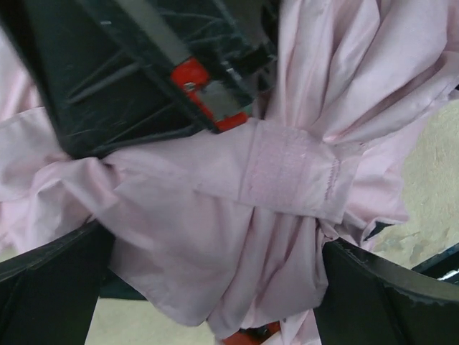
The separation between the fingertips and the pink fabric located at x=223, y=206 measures 4 cm.
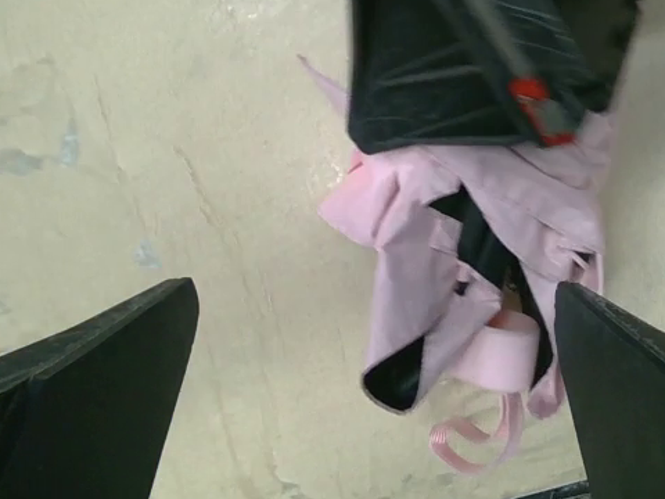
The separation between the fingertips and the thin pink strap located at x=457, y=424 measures 15 cm.
